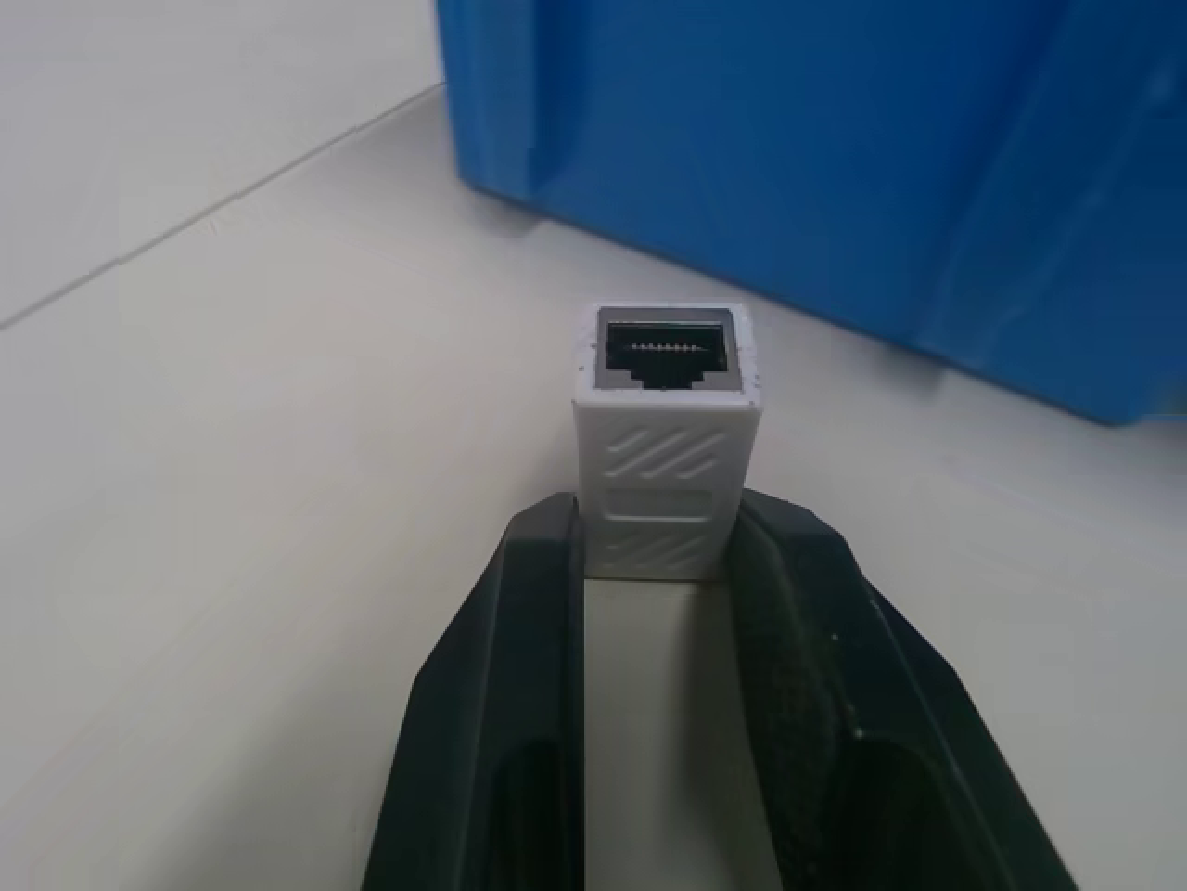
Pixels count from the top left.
Operator: Looking at the picture, what's the actual width of the white coupler (cm)? No need to be exact. Reply in plain English.
Robot: For the white coupler, the width is 2 centimeters.
Operator: Tell me the actual length of the white coupler. Answer in cm. No need to be exact. Reply in plain English.
Robot: The object referred to as the white coupler is roughly 4 centimeters long.
Operator: Quick one: depth of the white coupler (cm)? No need to be exact. Reply in plain English.
Robot: Seen from the camera, the white coupler lies at a depth of 8 centimeters.
